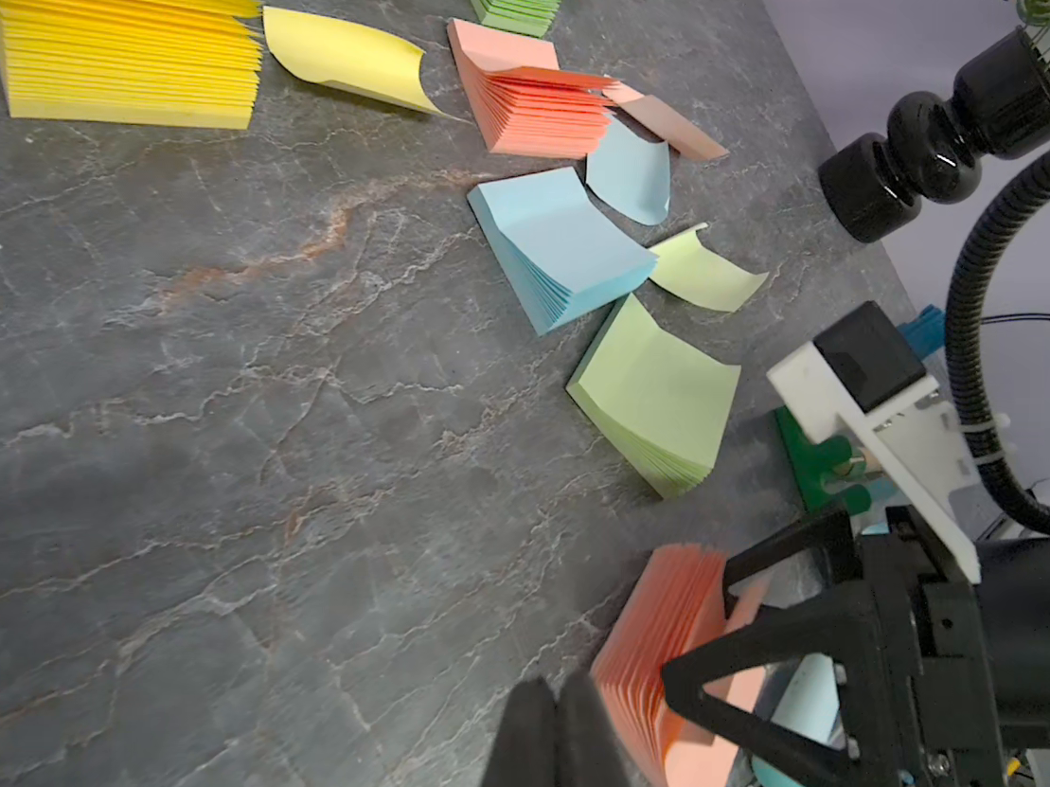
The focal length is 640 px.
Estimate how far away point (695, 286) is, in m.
0.398
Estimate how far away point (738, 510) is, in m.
0.354
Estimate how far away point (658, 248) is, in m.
0.389
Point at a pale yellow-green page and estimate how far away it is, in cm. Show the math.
Position in the image: (696, 275)
Endpoints: (665, 240), (743, 304)
Size in the image = √((743 − 665)² + (304 − 240)²) = 101 px
Physical size ≈ 6.2 cm
Depth = focal length × physical size ÷ size in the image = 640 × 6.2 ÷ 101 = 39.3 cm
